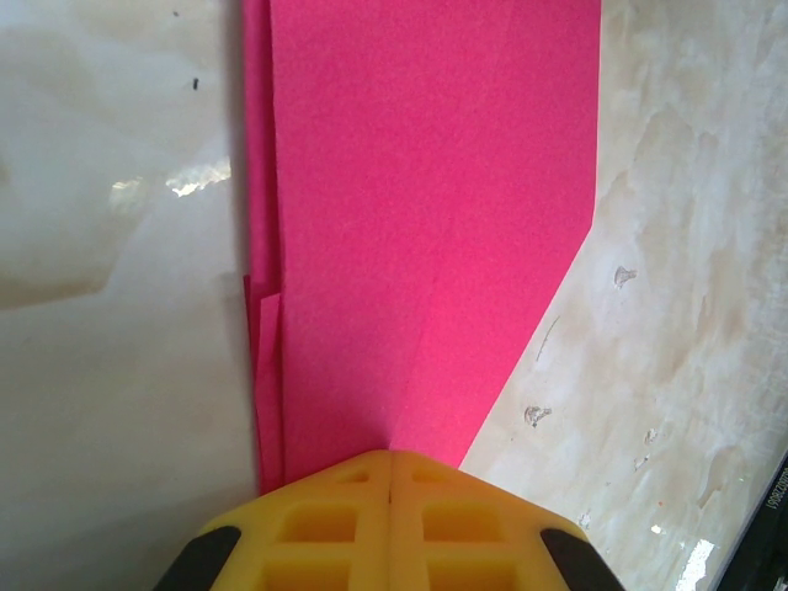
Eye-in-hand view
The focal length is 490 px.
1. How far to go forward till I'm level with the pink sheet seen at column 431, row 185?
0.9 in.
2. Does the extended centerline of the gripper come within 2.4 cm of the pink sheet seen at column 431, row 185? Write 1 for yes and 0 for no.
0
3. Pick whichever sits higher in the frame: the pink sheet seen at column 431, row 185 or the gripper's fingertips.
The pink sheet seen at column 431, row 185.
